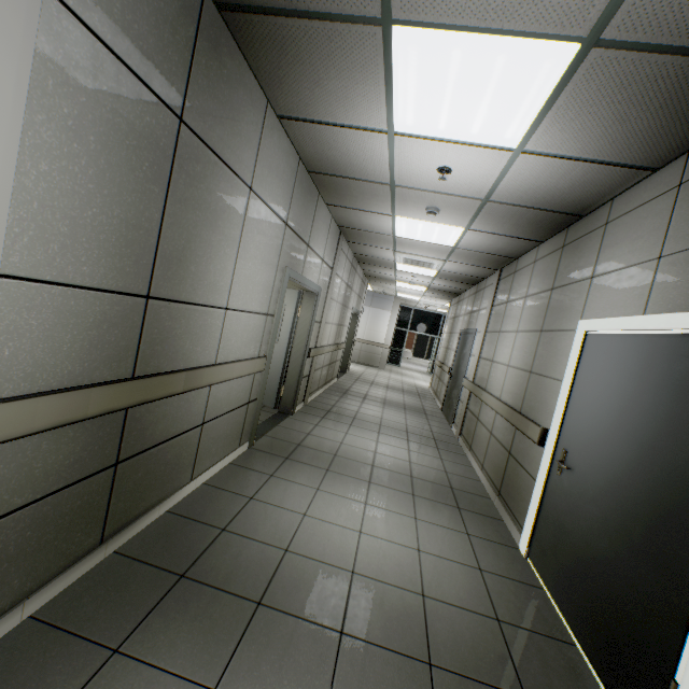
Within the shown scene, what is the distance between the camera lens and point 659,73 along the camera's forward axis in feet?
5.74

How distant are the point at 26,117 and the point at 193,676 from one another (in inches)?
93.1

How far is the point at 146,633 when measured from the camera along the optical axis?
1.70m

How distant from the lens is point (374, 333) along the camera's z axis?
608 inches

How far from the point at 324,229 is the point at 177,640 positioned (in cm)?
480

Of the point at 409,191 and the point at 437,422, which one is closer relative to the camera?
the point at 409,191

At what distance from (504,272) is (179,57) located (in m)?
5.68

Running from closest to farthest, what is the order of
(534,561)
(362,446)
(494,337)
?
(534,561) < (362,446) < (494,337)

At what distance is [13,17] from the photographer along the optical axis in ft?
3.57

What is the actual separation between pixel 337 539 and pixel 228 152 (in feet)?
9.93

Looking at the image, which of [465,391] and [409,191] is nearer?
[409,191]

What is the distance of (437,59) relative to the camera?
197 cm

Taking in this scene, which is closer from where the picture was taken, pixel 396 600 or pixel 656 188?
pixel 396 600

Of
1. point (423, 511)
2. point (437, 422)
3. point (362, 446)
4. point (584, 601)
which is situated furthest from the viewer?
point (437, 422)

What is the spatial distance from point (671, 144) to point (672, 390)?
62.9 inches

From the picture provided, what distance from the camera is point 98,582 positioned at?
6.29 feet

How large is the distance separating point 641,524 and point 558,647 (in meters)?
0.99

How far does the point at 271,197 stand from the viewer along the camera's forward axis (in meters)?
3.23

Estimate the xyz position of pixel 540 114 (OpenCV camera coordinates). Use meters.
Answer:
(1.28, -1.49, 2.24)

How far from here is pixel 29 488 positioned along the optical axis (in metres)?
1.54

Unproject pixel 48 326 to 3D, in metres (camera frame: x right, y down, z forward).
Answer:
(-1.25, -0.07, 1.45)

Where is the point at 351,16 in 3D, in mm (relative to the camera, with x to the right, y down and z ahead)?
(37, -1747, 1836)

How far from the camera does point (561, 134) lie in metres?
2.36
